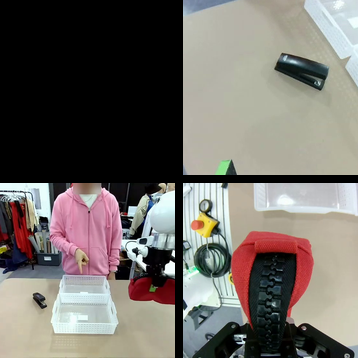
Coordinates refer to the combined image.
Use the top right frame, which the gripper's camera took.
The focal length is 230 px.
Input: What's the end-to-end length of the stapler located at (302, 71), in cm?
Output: around 11.0 centimetres
